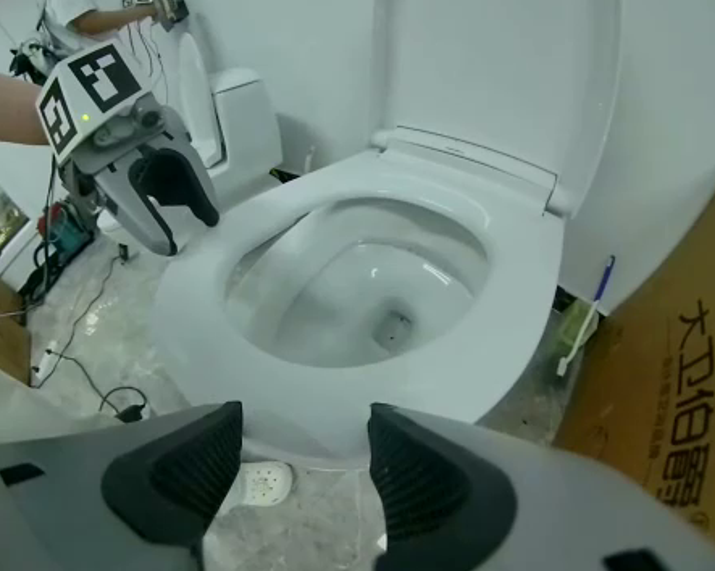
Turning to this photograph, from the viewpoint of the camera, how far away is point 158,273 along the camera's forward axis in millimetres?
927

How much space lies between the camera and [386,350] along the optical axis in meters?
0.556

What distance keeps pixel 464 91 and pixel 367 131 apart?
192mm

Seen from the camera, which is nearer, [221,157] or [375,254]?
[375,254]

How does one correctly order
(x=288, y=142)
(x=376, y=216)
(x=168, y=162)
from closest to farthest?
(x=168, y=162) → (x=376, y=216) → (x=288, y=142)

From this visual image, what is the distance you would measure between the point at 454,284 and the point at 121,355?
3.768 ft

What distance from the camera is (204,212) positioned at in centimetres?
21.2

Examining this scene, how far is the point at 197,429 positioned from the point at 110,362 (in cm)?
112.6

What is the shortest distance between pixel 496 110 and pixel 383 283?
1.242 feet

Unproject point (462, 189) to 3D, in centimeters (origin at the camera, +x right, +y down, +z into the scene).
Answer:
(16.6, -14.6, 36.3)

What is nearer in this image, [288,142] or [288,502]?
[288,502]

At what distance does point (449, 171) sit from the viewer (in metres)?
0.393

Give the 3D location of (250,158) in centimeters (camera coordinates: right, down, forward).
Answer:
(-33.9, -42.5, 70.0)

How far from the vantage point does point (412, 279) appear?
1.667 ft

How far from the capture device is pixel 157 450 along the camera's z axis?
39 mm

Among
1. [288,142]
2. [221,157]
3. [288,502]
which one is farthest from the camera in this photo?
[288,142]

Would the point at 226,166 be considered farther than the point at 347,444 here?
Yes

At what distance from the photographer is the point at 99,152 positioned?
0.371 ft

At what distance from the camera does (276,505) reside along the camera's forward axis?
45.3 centimetres

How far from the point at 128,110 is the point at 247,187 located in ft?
2.364

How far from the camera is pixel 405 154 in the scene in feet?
1.399

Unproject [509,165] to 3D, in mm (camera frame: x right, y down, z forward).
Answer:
(246, -185, 347)

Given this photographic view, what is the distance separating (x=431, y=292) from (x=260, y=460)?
587mm
